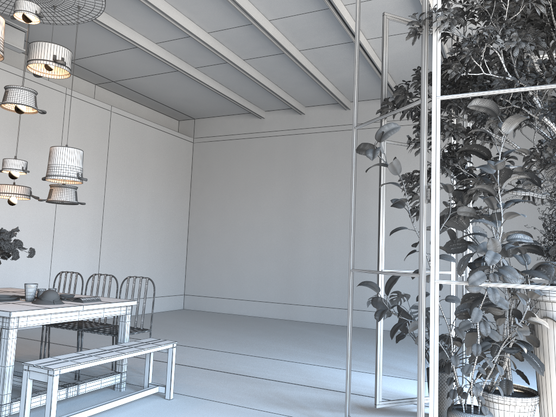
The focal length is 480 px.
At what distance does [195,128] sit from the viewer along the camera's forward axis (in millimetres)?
11082

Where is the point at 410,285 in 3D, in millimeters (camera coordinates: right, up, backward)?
(2368, -1380, -8589)

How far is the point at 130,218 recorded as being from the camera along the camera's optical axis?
9228mm

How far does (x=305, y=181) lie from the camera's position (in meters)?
9.72

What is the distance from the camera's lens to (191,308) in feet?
34.8

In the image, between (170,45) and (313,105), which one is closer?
(170,45)

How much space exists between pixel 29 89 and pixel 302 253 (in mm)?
6360

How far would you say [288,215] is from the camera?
9809 millimetres

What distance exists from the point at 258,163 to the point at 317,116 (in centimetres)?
160

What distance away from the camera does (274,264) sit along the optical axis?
32.2ft

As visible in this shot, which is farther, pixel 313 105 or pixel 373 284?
pixel 313 105

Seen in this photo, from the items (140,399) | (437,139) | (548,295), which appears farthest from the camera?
(140,399)

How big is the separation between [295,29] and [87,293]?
554cm

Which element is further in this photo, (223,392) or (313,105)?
(313,105)

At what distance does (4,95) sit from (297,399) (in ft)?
11.8

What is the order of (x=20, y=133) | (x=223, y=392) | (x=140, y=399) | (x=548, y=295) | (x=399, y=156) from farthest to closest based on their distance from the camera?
1. (x=399, y=156)
2. (x=20, y=133)
3. (x=223, y=392)
4. (x=140, y=399)
5. (x=548, y=295)

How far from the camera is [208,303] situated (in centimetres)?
1041

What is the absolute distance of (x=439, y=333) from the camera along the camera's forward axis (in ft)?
27.2

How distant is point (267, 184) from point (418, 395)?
24.6 feet

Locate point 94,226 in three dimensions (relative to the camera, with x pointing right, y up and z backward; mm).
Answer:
(-3222, -309, -8440)

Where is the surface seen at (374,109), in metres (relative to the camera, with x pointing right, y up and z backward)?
(1.85, 1.90, -9.24)

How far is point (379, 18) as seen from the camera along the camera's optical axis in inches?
242

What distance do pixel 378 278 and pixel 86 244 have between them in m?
5.96
